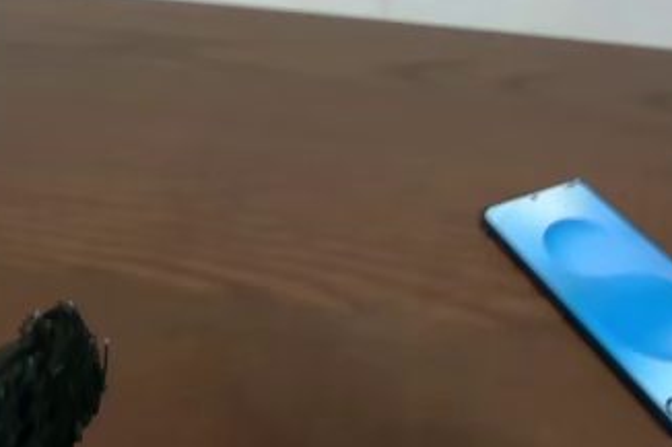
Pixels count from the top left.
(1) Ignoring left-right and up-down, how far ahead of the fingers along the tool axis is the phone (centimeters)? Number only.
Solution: 17.5
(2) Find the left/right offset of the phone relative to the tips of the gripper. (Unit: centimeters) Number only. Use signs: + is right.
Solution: 11.7
